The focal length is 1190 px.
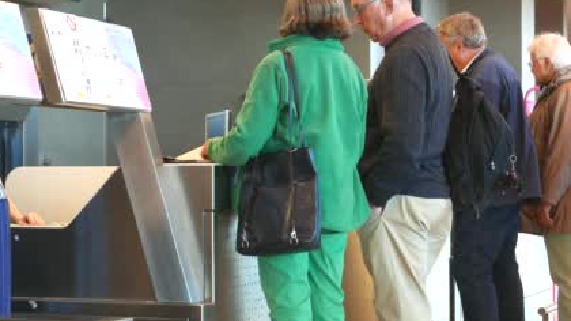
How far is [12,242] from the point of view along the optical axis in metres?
3.92

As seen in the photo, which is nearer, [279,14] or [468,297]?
[468,297]

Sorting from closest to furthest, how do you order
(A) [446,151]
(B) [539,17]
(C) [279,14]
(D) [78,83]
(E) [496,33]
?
(D) [78,83], (A) [446,151], (C) [279,14], (E) [496,33], (B) [539,17]

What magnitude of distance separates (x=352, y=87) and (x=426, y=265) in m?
0.84

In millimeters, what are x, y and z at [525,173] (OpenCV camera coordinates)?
(1020, 55, 5085)

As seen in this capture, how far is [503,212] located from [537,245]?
3.56 metres

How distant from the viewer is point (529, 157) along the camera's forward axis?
199 inches

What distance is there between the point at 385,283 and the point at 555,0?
34.4ft

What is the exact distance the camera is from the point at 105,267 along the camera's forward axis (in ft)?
12.5

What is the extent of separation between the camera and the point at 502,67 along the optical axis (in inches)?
195

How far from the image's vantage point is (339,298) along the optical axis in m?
3.60

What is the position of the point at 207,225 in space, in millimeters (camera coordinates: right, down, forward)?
(-245, 203, 3741)

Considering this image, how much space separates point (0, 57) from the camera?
307 cm

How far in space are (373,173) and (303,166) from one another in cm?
49

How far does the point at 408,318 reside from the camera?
13.2ft

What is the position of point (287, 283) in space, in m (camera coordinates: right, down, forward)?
(0.01, 0.35, 3.43)

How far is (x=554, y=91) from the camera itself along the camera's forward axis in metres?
5.55

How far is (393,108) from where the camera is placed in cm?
393

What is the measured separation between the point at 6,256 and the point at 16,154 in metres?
4.50

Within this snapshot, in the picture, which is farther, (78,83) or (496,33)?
(496,33)

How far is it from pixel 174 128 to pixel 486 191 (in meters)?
3.92

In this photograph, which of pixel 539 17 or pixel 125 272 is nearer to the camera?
pixel 125 272

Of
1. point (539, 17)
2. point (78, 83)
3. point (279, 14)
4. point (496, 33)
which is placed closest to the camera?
point (78, 83)
